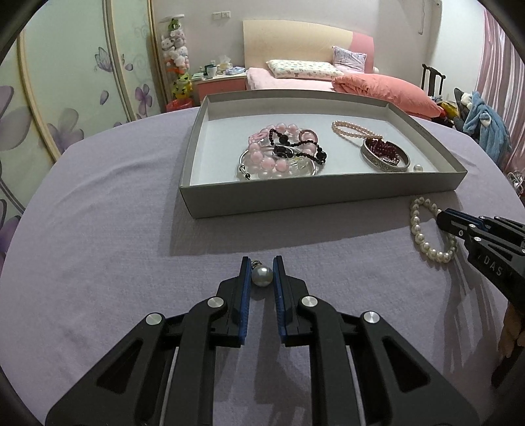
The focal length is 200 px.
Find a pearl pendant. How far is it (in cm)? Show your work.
Position in the image: (262, 276)
Edges: (262, 263), (262, 287)
Apparent size = 287 - 263 = 24 px
Real size ≈ 1.5 cm
Depth = focal length * real size / apparent size = 200 * 1.5 / 24 = 12.5 cm
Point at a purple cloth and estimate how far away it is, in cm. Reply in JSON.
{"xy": [98, 249], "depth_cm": 13.2}
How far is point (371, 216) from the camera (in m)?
0.15
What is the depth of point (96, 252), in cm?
12.9
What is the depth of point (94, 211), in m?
0.16
